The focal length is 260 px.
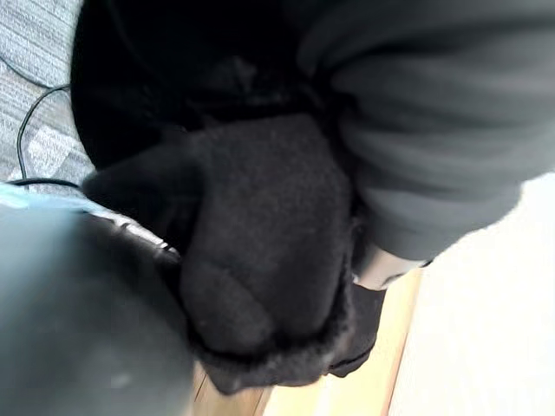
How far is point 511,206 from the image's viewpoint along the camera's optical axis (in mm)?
61

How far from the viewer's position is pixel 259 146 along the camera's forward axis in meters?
0.07

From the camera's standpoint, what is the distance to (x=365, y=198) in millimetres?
65

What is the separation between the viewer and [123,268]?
8.4cm

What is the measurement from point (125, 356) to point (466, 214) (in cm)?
9.1

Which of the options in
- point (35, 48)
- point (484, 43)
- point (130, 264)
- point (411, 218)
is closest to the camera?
point (484, 43)

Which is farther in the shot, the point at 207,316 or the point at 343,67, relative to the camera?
the point at 207,316

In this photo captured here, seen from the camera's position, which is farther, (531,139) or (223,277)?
(223,277)

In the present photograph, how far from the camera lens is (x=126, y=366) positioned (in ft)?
0.22

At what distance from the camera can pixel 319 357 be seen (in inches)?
2.76

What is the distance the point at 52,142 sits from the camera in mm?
550

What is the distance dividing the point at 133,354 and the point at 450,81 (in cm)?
9.3

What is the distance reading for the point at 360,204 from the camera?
7.1 cm

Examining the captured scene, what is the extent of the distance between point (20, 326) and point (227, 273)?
0.158 feet

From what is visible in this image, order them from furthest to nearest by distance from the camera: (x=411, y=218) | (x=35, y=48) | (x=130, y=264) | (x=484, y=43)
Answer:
(x=35, y=48)
(x=130, y=264)
(x=411, y=218)
(x=484, y=43)

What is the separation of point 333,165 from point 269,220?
0.02m

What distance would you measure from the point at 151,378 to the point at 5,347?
32mm

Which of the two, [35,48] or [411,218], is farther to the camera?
[35,48]

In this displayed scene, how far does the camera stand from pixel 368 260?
8.0 cm

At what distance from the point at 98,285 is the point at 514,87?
0.342ft

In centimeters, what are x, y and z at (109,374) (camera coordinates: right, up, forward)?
(-4.3, -3.9, 6.4)

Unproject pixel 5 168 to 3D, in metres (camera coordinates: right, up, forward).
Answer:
(-0.554, 0.094, 0.515)

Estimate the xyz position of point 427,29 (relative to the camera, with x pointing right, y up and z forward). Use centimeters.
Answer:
(2.3, 2.9, 4.2)
